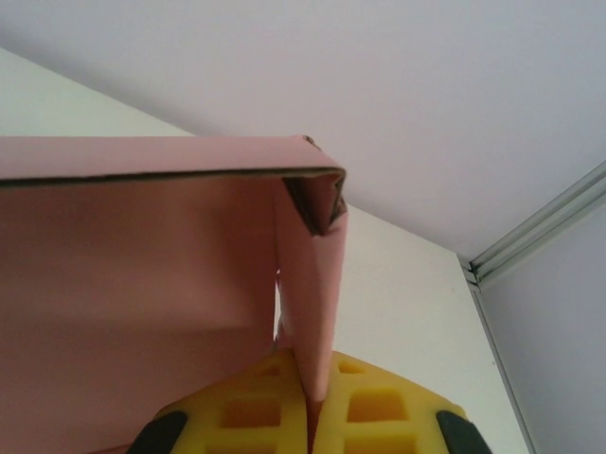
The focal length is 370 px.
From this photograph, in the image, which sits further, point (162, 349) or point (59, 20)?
point (59, 20)

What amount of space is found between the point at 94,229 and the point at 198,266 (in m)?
0.032

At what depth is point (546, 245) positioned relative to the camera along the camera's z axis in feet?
1.929

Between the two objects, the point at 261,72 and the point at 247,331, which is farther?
the point at 261,72

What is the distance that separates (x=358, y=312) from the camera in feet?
1.382

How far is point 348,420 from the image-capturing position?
0.073m

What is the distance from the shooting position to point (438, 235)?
0.660 meters

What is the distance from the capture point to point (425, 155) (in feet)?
1.772

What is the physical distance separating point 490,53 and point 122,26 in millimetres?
431

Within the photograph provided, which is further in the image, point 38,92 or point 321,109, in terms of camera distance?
point 321,109

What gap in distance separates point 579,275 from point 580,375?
5.45 inches

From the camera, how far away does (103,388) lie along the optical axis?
0.430 ft

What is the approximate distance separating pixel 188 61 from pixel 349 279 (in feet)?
1.091

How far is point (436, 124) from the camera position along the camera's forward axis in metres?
0.502

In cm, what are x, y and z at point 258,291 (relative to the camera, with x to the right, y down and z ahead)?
(-1.5, 2.2, 12.4)

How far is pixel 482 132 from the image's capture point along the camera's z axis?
50.8 cm

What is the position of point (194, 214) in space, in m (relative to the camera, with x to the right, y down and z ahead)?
(-0.033, -0.004, 0.110)

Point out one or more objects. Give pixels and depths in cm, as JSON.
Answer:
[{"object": "box", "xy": [133, 265], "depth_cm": 11.4}]
